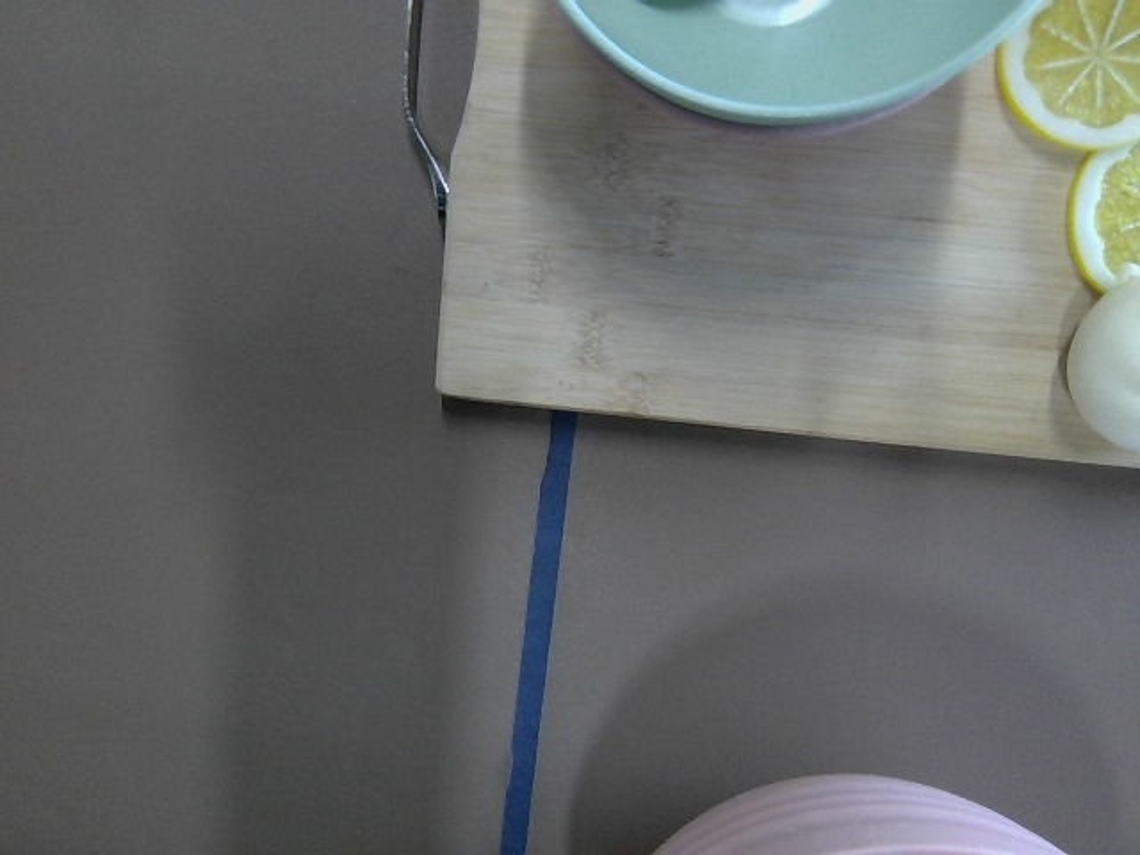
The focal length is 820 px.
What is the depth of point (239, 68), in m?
0.281
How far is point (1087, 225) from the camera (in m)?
0.260
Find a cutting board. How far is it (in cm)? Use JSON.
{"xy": [749, 285], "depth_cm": 27.0}
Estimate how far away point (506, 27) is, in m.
0.262
